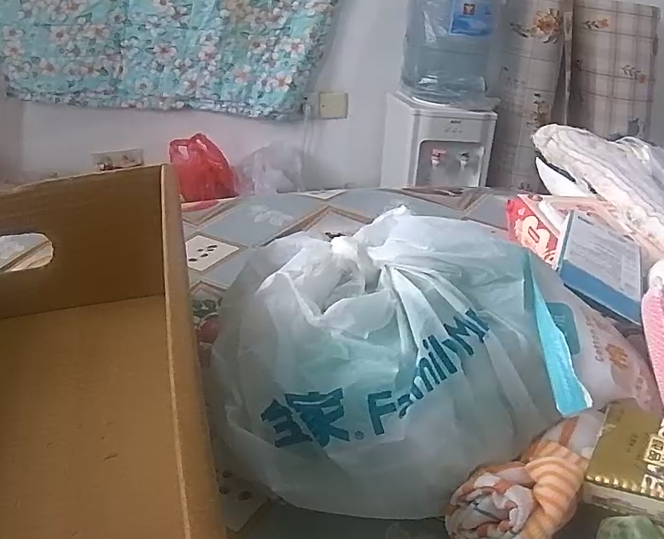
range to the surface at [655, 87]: 6.3 feet
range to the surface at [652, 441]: 0.9 feet
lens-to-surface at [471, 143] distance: 5.9 feet
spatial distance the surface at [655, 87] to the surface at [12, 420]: 7.1 feet
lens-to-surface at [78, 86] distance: 5.8 feet
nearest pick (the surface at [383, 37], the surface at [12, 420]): The surface at [12, 420]
